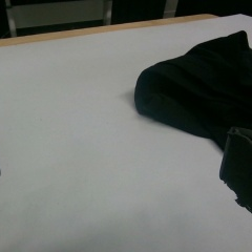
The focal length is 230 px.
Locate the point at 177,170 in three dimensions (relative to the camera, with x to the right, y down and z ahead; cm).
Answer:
(4.3, 3.9, 20.8)

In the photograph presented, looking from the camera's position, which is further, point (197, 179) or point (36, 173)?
point (197, 179)

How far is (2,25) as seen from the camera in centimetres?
148.0

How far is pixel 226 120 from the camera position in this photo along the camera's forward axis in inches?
9.85

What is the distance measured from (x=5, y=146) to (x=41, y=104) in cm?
7.4

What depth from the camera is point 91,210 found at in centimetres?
16.7

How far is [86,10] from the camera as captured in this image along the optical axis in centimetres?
179.5

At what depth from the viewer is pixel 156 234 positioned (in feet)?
0.529

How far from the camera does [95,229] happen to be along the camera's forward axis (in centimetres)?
15.6

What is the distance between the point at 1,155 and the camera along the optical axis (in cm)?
19.1

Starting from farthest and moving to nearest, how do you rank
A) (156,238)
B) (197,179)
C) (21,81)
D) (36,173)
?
(21,81)
(197,179)
(36,173)
(156,238)

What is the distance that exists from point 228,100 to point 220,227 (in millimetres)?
137

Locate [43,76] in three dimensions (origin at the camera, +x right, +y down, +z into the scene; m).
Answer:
(-0.116, -0.071, 0.308)

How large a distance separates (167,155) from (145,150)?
20 mm

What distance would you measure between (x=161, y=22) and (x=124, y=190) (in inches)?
22.12

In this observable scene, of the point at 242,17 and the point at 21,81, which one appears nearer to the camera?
the point at 21,81

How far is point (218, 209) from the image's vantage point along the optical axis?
185mm

